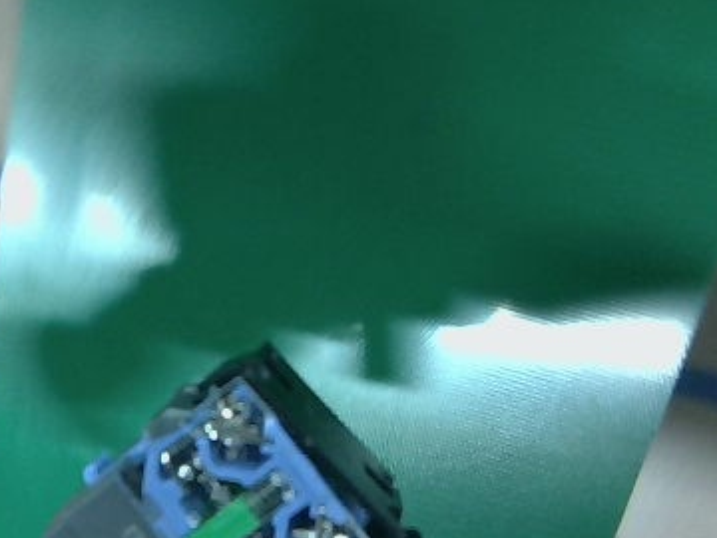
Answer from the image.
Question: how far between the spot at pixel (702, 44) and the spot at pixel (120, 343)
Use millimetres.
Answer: about 133 millimetres

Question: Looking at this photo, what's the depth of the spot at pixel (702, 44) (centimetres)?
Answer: about 17.6 centimetres

